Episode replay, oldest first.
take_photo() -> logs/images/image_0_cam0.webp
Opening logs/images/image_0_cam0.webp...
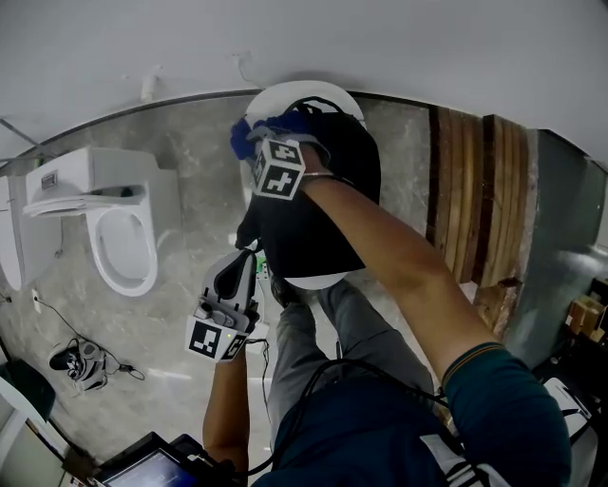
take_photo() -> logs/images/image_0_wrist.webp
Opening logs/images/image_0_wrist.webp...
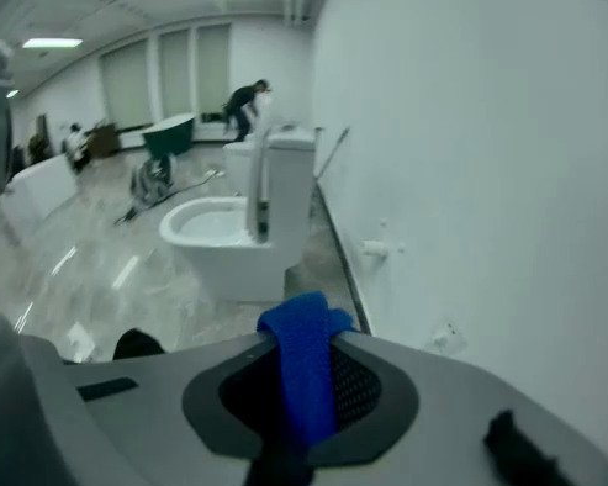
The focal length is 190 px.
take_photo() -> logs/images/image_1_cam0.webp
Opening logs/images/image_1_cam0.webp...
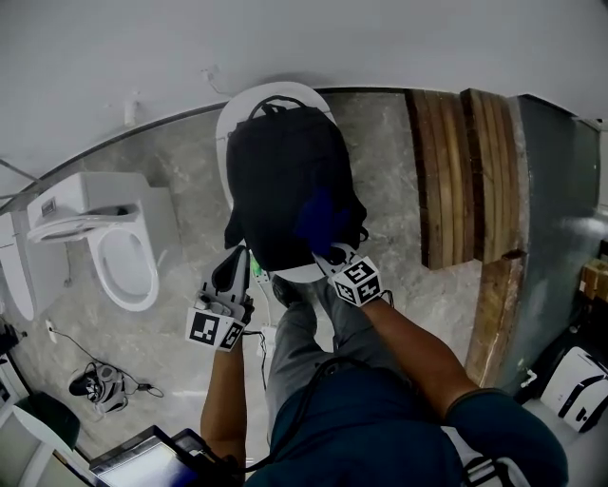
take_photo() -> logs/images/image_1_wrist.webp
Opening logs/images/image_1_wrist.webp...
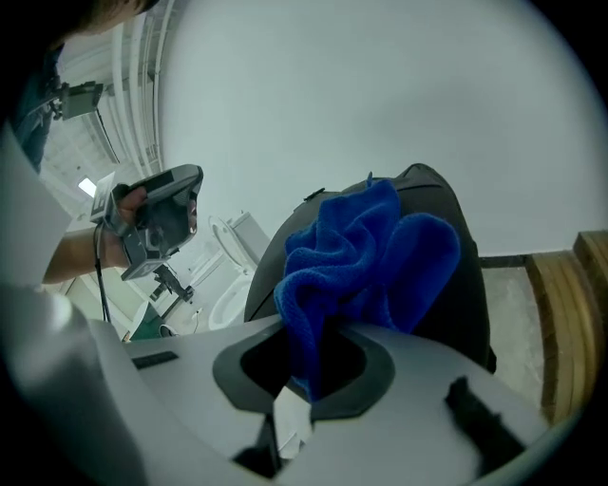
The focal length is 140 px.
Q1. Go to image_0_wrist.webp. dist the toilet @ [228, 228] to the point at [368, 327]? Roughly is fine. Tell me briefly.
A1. 30 inches

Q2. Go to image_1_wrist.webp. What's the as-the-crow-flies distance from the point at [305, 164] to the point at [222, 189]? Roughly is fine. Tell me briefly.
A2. roughly 42 inches

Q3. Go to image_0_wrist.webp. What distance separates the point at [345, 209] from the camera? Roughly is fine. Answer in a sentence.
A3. The camera is 44 inches from the point at [345, 209].

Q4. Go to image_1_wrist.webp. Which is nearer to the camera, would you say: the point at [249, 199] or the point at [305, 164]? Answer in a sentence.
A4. The point at [305, 164] is nearer the lens.

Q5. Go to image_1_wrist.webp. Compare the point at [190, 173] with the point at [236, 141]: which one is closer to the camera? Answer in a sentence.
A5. The point at [190, 173] is the nearer one.

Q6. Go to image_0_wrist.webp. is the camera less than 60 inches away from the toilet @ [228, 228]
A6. yes

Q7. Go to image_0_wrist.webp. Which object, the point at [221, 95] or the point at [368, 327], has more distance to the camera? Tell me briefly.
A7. The point at [221, 95].

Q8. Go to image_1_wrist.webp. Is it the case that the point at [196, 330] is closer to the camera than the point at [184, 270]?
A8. yes

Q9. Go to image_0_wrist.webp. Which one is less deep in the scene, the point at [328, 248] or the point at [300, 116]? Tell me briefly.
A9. Going with the point at [328, 248].

